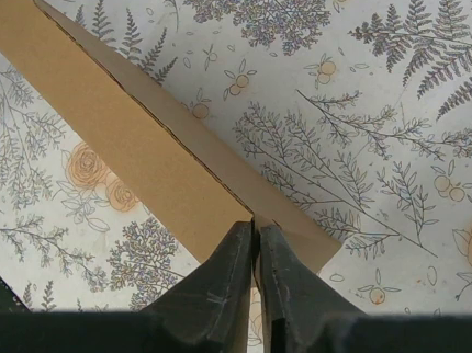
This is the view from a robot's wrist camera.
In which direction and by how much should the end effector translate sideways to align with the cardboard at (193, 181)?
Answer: left by 2.4 cm
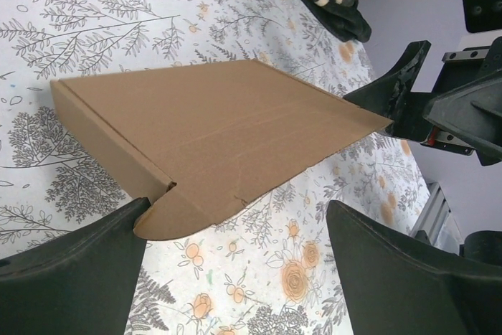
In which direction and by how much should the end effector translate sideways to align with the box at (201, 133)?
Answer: left by 2.2 cm
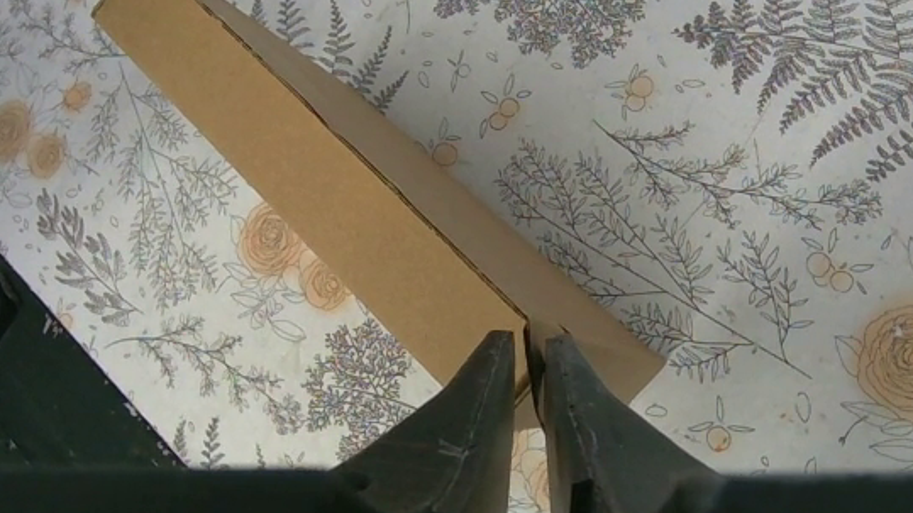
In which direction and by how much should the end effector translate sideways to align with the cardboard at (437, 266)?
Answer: left by 2.3 cm
